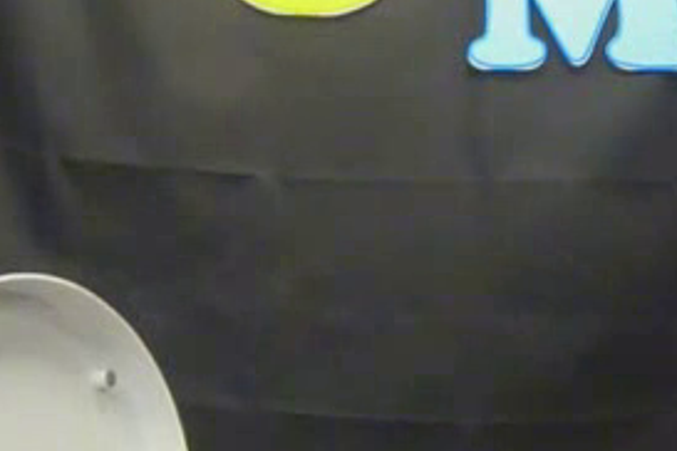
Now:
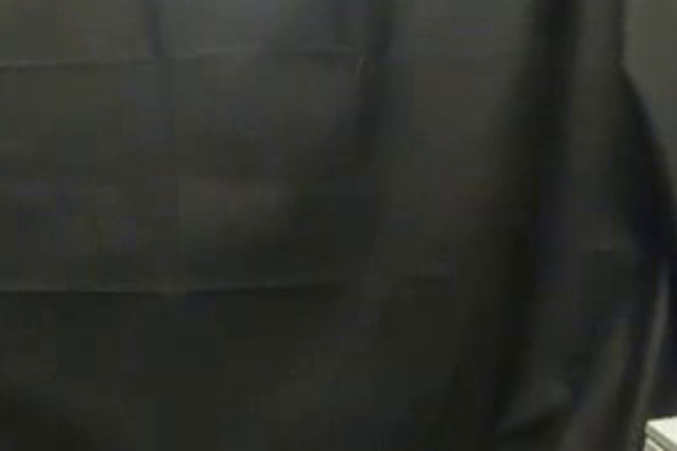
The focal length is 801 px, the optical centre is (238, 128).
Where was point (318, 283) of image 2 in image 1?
[624, 419]
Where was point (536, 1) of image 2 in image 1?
out of view
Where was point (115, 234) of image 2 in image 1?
[422, 362]
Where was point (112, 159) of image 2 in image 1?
[428, 284]
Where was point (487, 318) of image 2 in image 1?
out of view
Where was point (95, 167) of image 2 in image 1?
[409, 291]
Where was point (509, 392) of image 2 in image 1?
out of view
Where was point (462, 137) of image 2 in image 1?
out of view
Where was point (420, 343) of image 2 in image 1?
out of view
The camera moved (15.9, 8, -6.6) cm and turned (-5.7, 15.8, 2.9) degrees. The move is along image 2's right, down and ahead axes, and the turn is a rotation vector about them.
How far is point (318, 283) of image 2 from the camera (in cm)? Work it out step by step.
Match in image 1: (624, 419)
Lens distortion: too large to triangulate
Estimated depth ≈ 121.3 cm
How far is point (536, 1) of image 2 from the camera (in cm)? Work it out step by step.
Match in image 1: out of view, so can't triangulate
Estimated depth ≈ 121.0 cm
